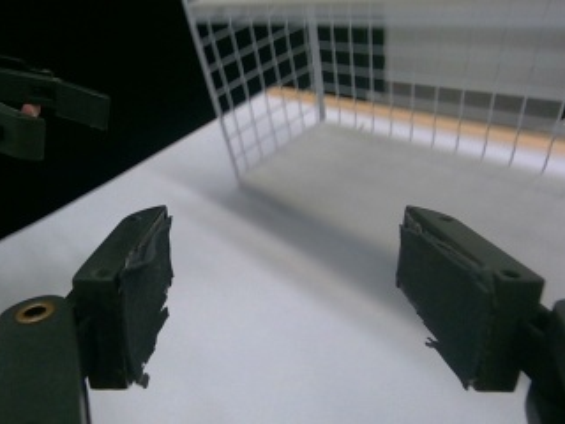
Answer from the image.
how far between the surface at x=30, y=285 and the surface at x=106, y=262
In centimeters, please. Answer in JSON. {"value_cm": 40.3}
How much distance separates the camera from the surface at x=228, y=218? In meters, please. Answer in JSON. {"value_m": 0.417}
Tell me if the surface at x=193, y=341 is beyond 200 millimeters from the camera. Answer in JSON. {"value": true}
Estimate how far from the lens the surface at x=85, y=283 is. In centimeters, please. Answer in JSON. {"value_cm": 6.2}
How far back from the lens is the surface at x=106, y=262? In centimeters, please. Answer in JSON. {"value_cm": 6.8}
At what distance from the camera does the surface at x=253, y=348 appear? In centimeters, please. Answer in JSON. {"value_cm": 28.8}
